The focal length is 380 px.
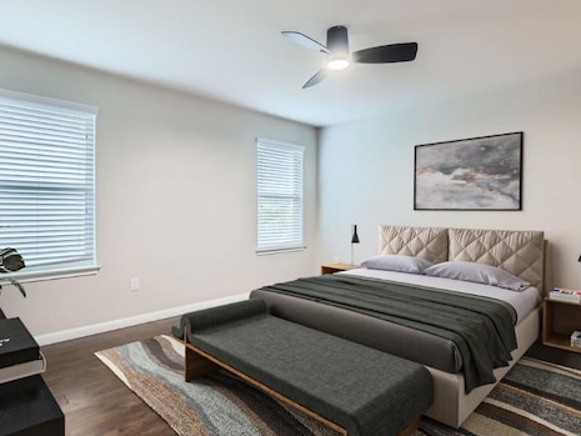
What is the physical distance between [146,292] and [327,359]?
2475 mm

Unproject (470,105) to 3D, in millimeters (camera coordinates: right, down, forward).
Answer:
(1962, -1229, 4153)

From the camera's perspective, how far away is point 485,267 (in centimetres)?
358

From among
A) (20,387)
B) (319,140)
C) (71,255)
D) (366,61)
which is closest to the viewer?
(20,387)

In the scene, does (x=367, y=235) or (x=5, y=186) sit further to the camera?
(x=367, y=235)

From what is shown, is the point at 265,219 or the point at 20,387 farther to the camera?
the point at 265,219

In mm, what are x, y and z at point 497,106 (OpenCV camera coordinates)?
(2155, -1158, 3963)

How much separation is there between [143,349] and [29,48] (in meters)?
2.61

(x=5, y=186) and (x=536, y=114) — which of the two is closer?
(x=5, y=186)

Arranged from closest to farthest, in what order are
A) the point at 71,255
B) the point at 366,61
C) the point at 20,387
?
the point at 20,387 → the point at 366,61 → the point at 71,255

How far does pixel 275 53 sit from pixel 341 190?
271 centimetres

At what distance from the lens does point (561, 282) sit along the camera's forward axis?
364 cm

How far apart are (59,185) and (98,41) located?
1283mm

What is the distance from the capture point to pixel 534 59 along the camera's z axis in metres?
3.21

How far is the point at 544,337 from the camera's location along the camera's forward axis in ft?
11.2

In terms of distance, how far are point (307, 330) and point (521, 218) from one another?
269 cm

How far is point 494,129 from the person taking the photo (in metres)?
3.99

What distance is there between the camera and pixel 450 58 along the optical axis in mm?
3150

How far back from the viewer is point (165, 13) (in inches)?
95.8

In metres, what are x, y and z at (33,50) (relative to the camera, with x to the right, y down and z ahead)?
(-2.09, -1.36, 2.99)

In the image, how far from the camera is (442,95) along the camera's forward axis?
4121 mm

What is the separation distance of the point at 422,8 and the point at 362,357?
2160 millimetres

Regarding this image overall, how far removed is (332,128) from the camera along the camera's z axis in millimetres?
5517
